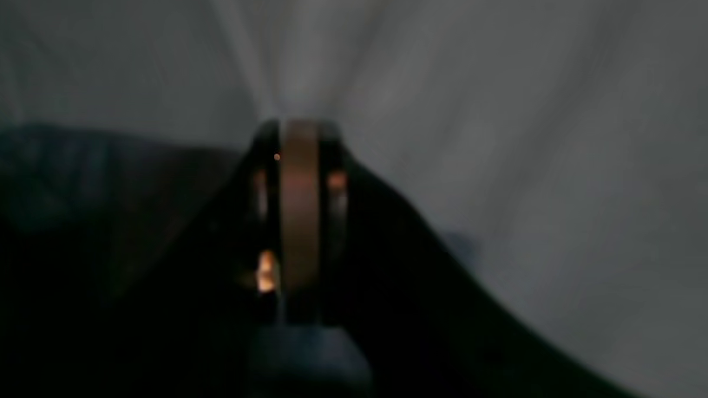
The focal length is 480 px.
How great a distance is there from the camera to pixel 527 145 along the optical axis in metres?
0.179

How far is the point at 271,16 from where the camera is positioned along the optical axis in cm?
21.0

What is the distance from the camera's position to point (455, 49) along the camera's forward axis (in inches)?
7.38

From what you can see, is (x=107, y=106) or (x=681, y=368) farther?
(x=107, y=106)

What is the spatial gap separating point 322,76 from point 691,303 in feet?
0.505

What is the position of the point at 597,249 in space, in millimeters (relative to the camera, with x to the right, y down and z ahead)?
(82, 17, 172)

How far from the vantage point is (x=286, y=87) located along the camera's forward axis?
206mm

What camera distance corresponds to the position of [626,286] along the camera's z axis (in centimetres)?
16.9

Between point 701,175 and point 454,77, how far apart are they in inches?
3.44

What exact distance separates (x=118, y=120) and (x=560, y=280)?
0.211 meters

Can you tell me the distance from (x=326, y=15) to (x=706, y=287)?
169 millimetres

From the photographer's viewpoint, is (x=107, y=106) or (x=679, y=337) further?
(x=107, y=106)

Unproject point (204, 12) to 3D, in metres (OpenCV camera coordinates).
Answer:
(-0.073, -0.090, 0.221)

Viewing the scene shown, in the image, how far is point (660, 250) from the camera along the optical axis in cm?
16.7

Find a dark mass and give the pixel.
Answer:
[49, 228]

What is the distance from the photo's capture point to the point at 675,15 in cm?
17.0

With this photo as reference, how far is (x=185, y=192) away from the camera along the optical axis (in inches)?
8.50
